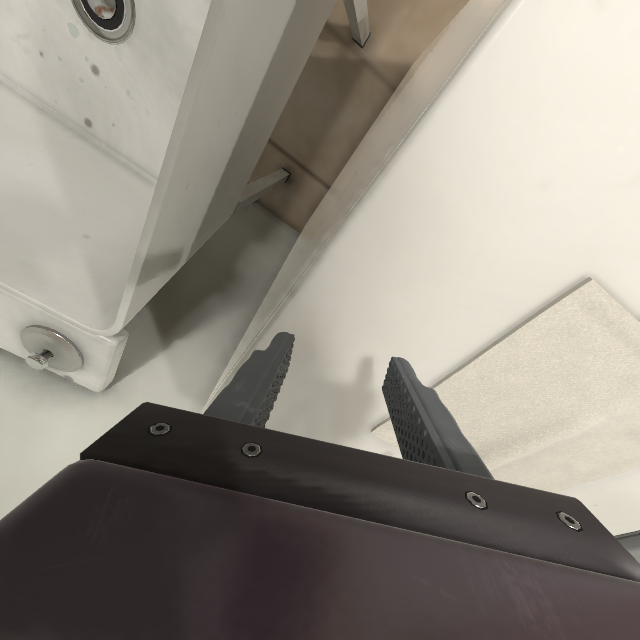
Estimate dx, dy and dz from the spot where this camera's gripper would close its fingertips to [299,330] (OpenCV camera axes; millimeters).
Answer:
(-32, -16, 102)

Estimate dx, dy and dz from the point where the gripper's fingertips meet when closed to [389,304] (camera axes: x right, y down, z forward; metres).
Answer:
(0.049, -0.040, 0.072)

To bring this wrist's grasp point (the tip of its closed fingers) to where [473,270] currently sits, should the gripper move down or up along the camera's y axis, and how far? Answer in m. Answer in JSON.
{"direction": "up", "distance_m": 0.066}

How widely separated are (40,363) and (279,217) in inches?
35.08

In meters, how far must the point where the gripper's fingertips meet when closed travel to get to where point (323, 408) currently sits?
0.183

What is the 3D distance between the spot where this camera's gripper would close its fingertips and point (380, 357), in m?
0.119

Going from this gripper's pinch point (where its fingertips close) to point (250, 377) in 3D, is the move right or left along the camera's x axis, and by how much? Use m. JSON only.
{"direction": "left", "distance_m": 0.040}

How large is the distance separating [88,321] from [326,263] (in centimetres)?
26.8

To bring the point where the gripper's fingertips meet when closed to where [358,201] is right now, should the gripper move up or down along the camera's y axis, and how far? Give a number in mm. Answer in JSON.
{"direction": "up", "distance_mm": 116}

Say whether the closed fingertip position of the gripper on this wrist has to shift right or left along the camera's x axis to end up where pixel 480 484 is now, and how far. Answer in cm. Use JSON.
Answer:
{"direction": "right", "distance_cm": 2.6}

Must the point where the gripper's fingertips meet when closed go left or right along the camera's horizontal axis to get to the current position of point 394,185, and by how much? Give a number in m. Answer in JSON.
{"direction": "right", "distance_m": 0.040}

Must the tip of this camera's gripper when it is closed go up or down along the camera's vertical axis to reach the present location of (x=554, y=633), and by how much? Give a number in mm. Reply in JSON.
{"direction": "down", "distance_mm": 18}

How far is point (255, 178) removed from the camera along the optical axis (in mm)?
1012

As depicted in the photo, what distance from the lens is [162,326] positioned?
0.500 metres

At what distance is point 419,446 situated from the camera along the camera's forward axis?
111 mm

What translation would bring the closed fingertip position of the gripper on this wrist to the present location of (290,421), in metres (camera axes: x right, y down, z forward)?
(-0.050, 0.103, 0.188)

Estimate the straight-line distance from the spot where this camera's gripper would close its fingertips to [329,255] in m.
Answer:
0.095

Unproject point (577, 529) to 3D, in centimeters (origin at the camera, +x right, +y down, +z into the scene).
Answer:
(5.5, 4.4, 6.2)

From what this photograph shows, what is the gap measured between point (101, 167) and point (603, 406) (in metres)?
0.732

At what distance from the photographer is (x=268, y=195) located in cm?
103.9
